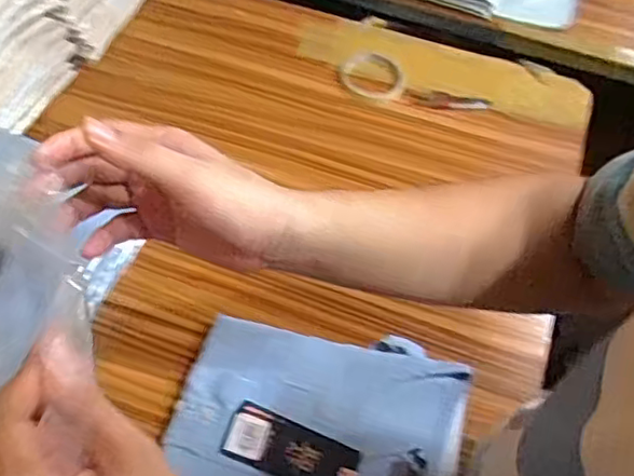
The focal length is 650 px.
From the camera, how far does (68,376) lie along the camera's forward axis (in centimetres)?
29.8

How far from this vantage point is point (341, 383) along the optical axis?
623mm

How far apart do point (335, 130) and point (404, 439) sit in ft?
1.31

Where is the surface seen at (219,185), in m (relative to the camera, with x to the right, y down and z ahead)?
(-0.056, -0.031, 0.370)

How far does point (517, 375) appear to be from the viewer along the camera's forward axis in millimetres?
663

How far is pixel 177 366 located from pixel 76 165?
0.31 m

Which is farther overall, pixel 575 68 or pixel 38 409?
pixel 575 68

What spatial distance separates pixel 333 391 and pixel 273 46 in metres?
0.51

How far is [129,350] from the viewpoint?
66.1 cm

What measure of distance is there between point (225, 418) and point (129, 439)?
318mm

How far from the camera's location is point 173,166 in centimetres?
35.6

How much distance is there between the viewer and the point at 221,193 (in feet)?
1.22

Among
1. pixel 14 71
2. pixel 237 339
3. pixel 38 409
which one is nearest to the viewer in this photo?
pixel 38 409

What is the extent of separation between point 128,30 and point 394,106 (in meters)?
0.40

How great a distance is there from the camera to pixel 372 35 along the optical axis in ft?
2.99

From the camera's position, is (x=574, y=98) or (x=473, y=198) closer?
(x=473, y=198)

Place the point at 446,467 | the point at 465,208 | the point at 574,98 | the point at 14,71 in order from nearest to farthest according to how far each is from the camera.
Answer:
1. the point at 465,208
2. the point at 446,467
3. the point at 14,71
4. the point at 574,98

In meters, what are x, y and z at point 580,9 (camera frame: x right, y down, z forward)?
(0.397, -0.346, 0.971)

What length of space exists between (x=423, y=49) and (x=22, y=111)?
0.54 m

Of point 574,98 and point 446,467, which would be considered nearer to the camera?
point 446,467

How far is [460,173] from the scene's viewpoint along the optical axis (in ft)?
2.60

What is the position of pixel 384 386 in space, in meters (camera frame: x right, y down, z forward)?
(0.063, 0.138, 0.620)

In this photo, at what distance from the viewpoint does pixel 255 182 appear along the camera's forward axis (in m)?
0.39
